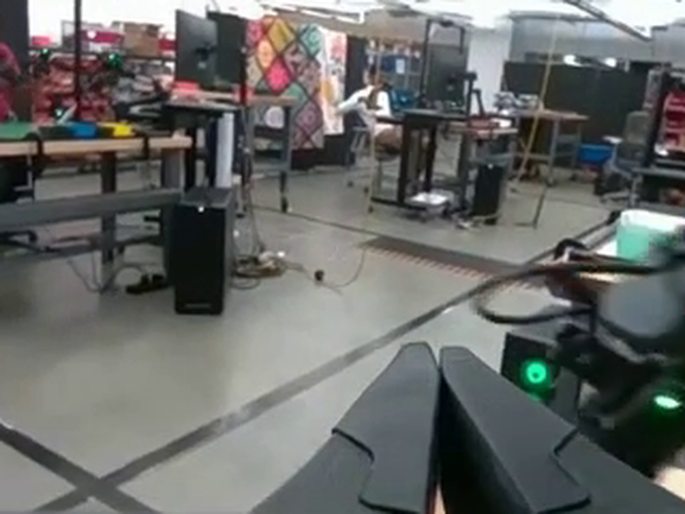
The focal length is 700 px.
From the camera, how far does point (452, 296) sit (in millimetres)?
4162

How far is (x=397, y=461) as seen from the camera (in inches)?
2.64

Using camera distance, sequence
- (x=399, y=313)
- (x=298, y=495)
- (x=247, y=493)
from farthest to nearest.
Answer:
(x=399, y=313) → (x=247, y=493) → (x=298, y=495)

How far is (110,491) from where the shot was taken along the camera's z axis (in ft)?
6.926

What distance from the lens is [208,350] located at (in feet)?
10.467

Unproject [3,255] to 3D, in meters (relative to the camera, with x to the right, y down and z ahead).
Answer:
(-1.780, -0.005, 3.733)

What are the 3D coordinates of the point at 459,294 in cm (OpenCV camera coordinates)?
(72.1, 23.0, 423.0)

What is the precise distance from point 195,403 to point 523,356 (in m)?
1.279

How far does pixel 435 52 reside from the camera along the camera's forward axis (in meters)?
5.861

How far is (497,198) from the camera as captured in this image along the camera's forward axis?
19.305 ft

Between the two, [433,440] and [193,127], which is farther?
[193,127]

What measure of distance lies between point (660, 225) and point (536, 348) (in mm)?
516

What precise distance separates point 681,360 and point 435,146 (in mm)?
5826

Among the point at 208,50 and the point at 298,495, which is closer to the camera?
the point at 298,495

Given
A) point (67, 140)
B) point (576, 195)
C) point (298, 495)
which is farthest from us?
point (576, 195)

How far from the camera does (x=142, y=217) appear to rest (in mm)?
4511

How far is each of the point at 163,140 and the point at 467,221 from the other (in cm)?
285.4

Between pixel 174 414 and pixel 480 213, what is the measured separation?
3900mm

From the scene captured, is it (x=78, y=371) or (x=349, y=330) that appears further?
(x=349, y=330)

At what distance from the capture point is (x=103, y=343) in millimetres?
3199

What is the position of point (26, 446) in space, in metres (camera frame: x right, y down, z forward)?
(-1.037, 0.625, 2.329)

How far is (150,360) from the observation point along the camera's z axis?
305.0 cm

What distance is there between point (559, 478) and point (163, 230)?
400.5 cm
